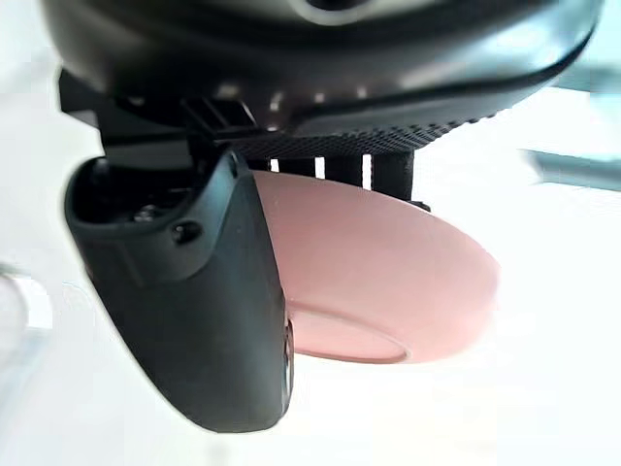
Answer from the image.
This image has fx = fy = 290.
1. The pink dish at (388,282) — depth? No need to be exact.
Around 8 centimeters.
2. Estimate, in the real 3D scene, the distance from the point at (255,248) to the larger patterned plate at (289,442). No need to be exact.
Not in this picture.
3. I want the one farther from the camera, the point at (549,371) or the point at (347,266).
The point at (549,371).
